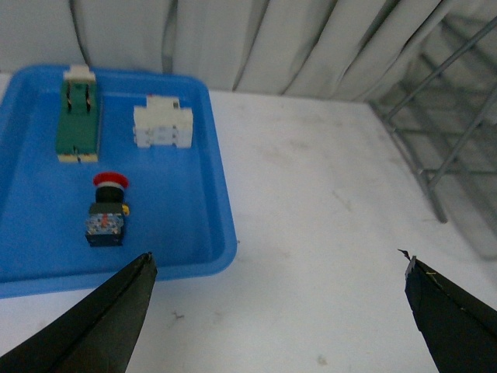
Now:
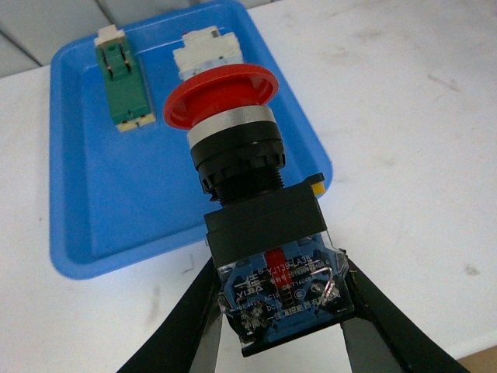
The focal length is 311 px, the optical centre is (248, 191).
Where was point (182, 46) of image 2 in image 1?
[144, 105]
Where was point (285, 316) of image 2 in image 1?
moved
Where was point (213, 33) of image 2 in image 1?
[174, 104]
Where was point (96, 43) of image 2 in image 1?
[65, 76]
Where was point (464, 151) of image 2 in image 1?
[342, 260]
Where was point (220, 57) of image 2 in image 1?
[174, 127]
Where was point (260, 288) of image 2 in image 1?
moved
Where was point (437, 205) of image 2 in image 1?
[311, 300]
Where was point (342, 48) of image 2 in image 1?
[276, 149]
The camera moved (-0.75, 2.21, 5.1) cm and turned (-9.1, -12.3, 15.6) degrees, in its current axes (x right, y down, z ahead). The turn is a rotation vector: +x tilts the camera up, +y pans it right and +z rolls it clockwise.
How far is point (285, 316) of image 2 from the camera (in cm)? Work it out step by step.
In image 1: it moved, so can't triangulate
Depth by eye ≈ 7.6 cm
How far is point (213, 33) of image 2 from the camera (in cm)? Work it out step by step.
In image 1: (174, 104)
Lens distortion: small
Corrected for the turn = (174, 104) rotated by (9.1, 12.3, -15.6) degrees = (212, 68)
Disparity in y = 68 - 33 = 35 px
Pixels from centre = 68 - 191 = -123 px
Depth = (focal length × move down - pixels from centre × move ahead) / disparity = (311 × 2.21 - (-123) × 5.1) / 35 = (687.31 - (-627.3)) / 35 = 1314.61 / 35 = 37.6 cm
